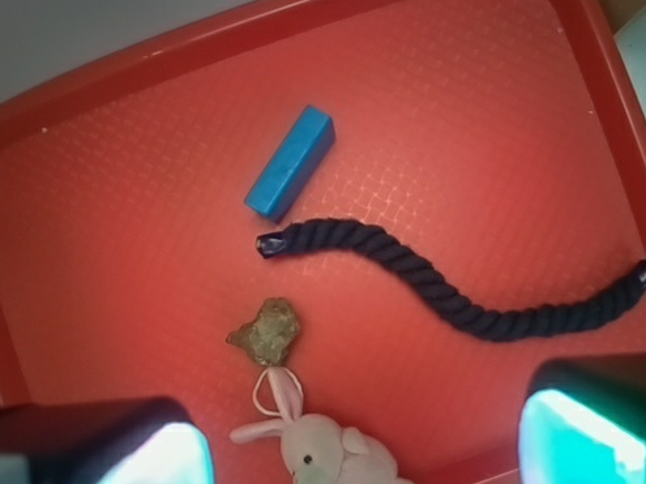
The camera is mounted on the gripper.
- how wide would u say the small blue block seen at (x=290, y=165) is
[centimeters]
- 2.2 cm
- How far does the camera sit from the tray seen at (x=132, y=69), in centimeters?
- 24.1 cm
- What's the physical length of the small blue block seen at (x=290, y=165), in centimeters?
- 6.3 cm
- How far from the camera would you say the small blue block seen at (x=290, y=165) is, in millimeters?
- 222 mm
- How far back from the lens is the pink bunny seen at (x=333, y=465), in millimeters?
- 217 mm
